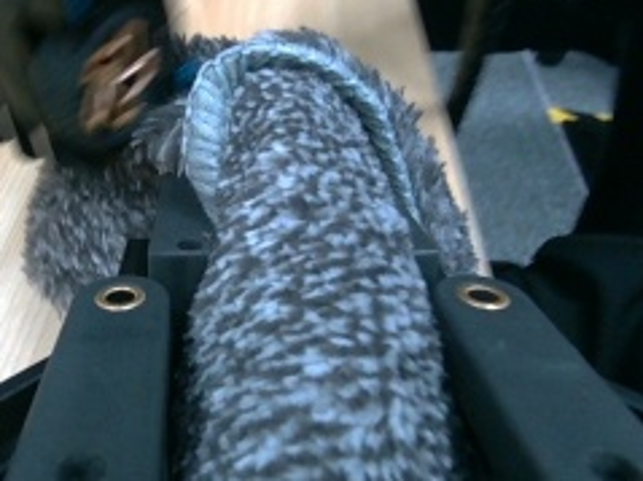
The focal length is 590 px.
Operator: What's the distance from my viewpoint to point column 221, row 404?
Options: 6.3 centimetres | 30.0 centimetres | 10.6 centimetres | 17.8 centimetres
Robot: 6.3 centimetres
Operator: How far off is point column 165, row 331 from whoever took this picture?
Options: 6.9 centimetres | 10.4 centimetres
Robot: 6.9 centimetres
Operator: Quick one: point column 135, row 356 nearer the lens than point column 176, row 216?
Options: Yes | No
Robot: Yes
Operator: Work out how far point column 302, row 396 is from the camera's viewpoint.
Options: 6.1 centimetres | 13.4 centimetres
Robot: 6.1 centimetres
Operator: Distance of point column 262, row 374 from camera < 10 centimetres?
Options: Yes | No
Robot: Yes
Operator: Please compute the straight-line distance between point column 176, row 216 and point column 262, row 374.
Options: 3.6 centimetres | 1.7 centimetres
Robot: 3.6 centimetres
